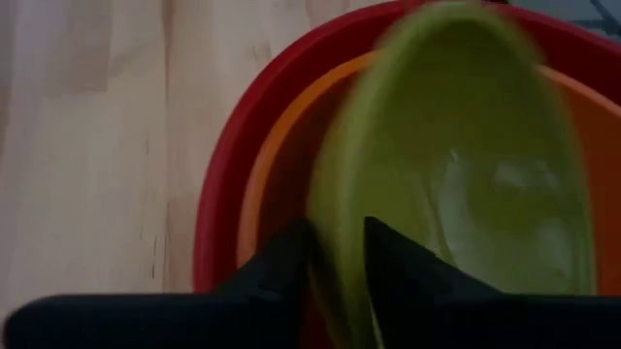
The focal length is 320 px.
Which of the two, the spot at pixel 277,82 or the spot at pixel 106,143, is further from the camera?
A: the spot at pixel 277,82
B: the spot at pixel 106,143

B: the spot at pixel 106,143

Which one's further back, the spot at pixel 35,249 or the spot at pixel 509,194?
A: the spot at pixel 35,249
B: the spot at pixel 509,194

A: the spot at pixel 35,249

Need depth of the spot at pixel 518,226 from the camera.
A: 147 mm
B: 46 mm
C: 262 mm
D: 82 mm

A: 147 mm

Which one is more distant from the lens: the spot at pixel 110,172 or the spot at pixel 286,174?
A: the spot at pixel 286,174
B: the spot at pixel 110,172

B: the spot at pixel 110,172

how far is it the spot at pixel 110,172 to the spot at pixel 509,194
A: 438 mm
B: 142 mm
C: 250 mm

C: 250 mm

